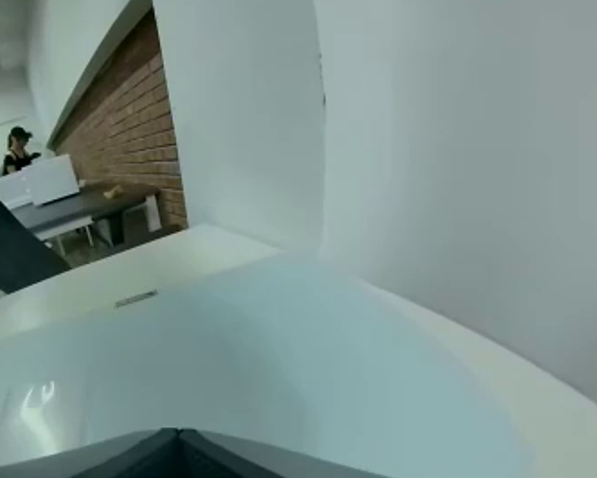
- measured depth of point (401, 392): 20.3 centimetres
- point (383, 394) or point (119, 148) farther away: Point (119, 148)
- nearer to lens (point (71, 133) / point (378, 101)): Point (378, 101)
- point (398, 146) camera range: 31.0 centimetres
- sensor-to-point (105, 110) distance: 134.3 centimetres
